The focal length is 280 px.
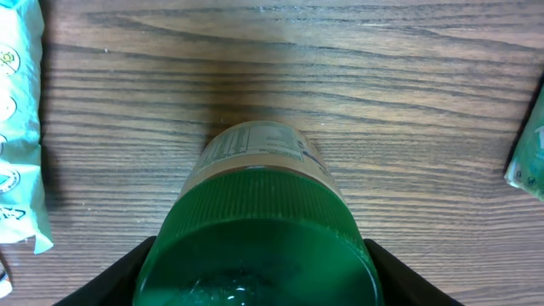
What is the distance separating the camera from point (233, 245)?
0.204 ft

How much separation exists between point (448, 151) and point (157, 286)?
158mm

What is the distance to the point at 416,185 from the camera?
6.28 inches

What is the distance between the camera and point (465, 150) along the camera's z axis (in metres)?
0.15

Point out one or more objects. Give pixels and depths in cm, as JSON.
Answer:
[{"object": "green ribbed lid", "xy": [254, 222], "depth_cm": 6.1}]

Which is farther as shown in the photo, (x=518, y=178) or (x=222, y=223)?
(x=518, y=178)

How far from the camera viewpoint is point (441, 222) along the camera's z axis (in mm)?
170

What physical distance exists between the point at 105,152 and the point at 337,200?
0.396ft

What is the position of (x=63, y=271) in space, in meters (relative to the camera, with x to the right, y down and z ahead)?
(-0.124, 0.072, 0.165)

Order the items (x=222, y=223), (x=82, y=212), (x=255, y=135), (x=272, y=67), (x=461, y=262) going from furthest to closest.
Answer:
1. (x=461, y=262)
2. (x=82, y=212)
3. (x=272, y=67)
4. (x=255, y=135)
5. (x=222, y=223)

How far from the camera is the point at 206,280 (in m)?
0.07

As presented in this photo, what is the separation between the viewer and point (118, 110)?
0.13 m

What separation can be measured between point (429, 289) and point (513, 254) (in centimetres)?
18.0

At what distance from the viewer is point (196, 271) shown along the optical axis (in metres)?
0.06

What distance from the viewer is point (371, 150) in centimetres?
15.0

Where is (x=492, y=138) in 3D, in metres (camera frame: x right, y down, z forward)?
(0.125, -0.007, 0.152)

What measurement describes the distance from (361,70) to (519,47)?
0.263 feet

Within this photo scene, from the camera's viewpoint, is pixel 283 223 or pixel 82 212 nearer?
pixel 283 223
